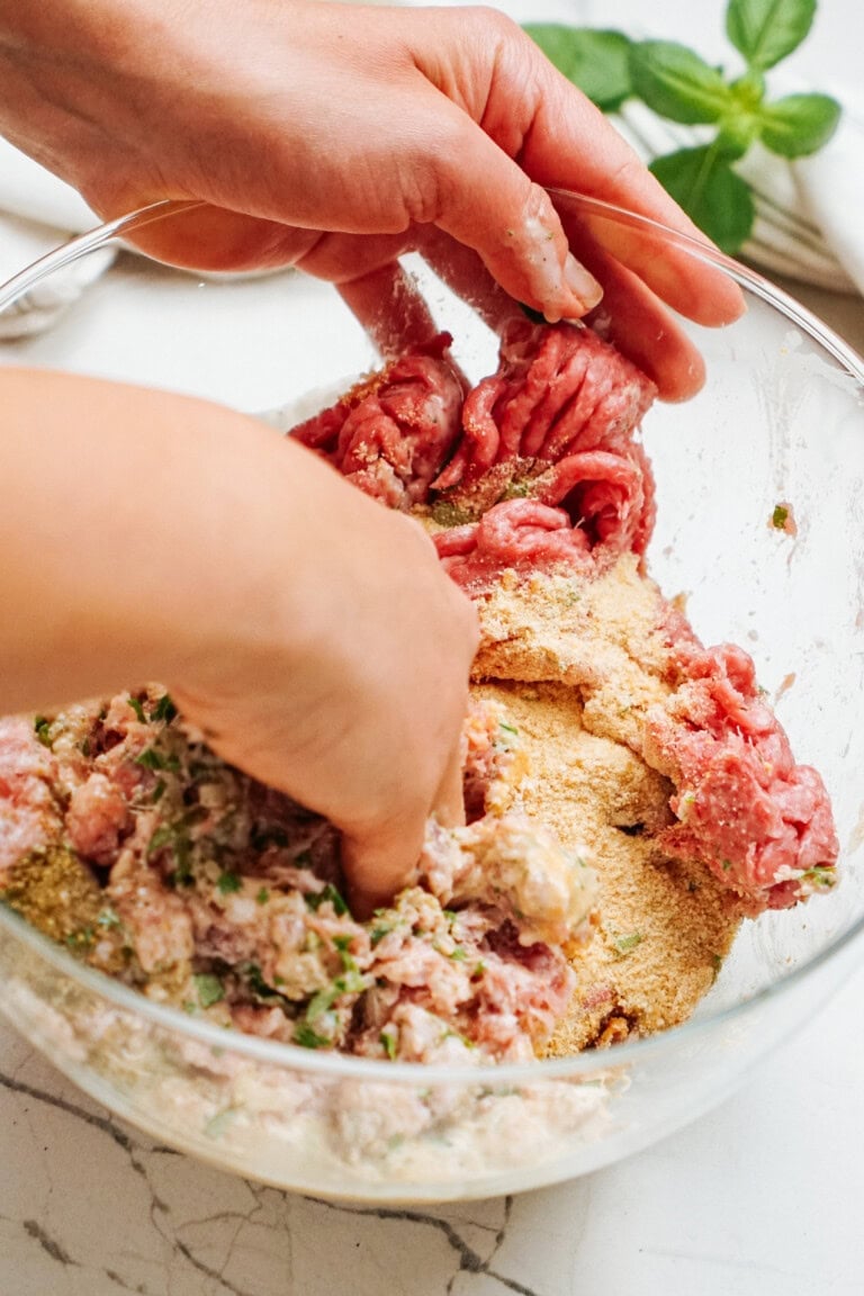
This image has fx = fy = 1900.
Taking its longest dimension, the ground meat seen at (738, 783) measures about 6.9 cm.
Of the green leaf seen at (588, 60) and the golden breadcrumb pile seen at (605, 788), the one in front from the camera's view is the golden breadcrumb pile.
